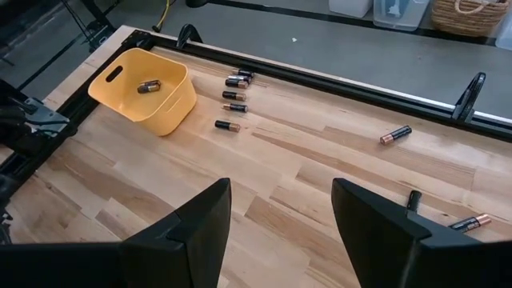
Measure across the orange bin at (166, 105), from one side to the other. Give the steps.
True span ≈ 15.7 cm
Edges: (128, 118), (163, 57)
Span in the image = √((163 − 128)² + (118 − 57)²) = 70 px
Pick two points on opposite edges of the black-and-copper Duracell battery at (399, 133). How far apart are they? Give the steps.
True span ≈ 5.4 cm
Edges: (381, 142), (411, 128)
Span in the image = √((411 − 381)² + (142 − 128)²) = 33 px
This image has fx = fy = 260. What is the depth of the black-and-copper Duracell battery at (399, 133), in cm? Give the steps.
Distance = focal length × true span ÷ span in the image = 260 × 5.4 ÷ 33 = 42.5 cm
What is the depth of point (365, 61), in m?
1.652
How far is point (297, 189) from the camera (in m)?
0.417
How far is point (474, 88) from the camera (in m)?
0.392
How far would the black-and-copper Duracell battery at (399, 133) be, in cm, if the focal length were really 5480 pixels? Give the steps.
Distance = focal length × true span ÷ span in the image = 5480 × 5.4 ÷ 33 = 896.7 cm
